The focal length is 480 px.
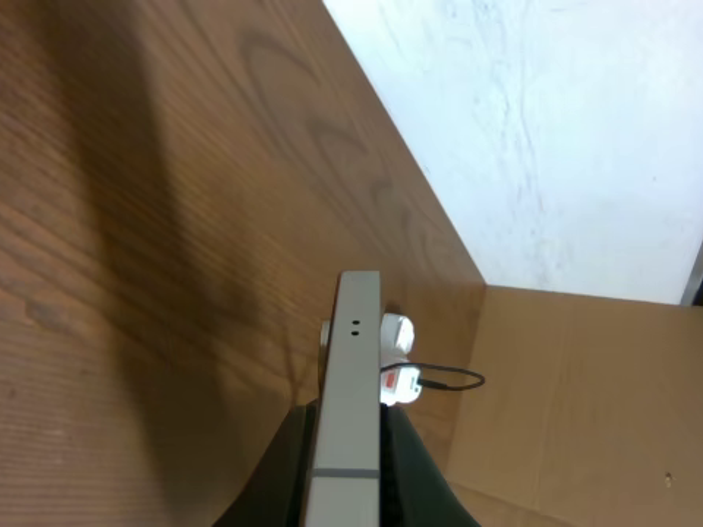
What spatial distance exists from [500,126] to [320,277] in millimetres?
274

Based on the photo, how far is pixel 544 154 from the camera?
57.6 cm

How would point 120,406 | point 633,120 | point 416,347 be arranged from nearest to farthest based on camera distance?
1. point 120,406
2. point 633,120
3. point 416,347

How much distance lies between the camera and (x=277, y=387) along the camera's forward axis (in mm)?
451

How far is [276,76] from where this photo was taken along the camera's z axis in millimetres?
402

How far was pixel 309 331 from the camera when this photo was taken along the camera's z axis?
488mm

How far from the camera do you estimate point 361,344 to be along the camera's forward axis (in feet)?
0.311

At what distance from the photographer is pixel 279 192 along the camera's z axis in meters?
0.422

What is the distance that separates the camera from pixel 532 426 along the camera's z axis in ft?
2.896

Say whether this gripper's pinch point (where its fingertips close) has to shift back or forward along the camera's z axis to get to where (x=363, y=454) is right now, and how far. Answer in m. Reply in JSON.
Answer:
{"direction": "back", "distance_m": 0.023}

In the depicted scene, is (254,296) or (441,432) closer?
(254,296)

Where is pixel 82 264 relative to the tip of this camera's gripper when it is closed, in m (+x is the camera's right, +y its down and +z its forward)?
(-0.157, -0.033, 0.183)

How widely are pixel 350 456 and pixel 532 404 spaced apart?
0.927 metres

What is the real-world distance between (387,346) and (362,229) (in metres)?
0.157

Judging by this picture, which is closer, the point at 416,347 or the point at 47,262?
the point at 47,262

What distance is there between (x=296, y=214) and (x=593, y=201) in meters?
0.425

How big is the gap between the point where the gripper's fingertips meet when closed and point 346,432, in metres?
0.020

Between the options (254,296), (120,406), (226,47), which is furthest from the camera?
(254,296)

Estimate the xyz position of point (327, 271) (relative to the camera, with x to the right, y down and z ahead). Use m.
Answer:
(-0.025, 0.009, 0.503)

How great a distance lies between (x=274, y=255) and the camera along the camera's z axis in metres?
0.425

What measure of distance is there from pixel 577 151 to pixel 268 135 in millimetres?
367

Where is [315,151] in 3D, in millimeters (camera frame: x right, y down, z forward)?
(-34, -108, 462)

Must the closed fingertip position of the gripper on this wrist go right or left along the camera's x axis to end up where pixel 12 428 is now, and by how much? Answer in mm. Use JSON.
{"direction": "left", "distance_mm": 183}

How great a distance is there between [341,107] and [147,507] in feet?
1.294

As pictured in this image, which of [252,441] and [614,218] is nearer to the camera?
[252,441]

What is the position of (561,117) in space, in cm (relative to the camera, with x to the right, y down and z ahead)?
(22.6, -15.7, 50.7)

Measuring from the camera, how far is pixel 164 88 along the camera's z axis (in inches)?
12.28
